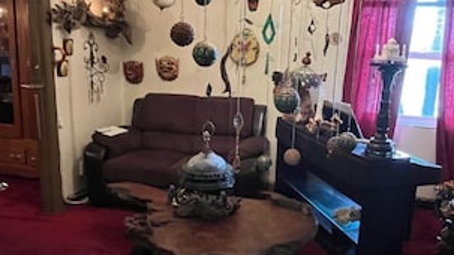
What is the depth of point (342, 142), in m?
2.494
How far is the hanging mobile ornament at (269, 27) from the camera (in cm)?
386.0
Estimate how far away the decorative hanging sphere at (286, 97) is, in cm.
247.3
